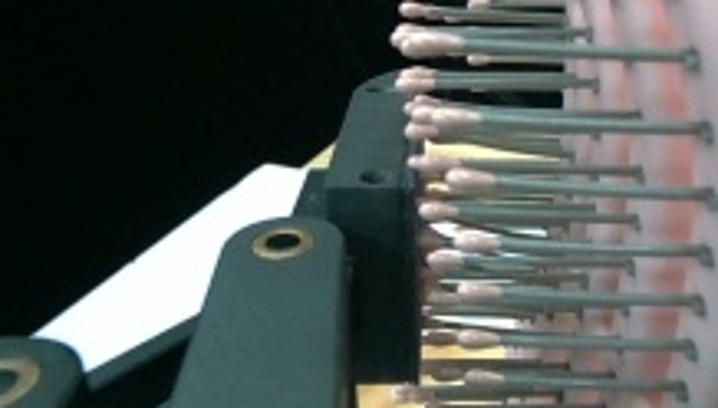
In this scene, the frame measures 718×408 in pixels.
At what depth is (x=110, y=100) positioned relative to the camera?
1.16 m

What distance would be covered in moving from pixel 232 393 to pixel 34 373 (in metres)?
0.02

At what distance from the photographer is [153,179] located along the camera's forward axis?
1.21 m

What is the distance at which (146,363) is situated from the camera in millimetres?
77

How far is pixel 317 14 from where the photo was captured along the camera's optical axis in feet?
4.21

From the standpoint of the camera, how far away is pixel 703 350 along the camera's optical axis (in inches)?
2.63

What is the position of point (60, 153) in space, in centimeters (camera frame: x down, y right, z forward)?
(-8.0, -43.7, 114.3)

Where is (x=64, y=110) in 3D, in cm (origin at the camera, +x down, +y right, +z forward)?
(-14.3, -42.9, 113.0)

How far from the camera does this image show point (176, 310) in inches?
17.93

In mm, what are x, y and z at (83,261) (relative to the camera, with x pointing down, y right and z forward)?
(85, -415, 1190)

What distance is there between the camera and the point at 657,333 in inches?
2.82

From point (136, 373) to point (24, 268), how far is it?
1.18 m

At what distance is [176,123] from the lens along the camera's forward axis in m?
1.21

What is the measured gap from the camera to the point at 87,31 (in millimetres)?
1114

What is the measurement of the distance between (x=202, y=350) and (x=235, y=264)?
13mm

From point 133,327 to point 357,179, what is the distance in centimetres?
40.4
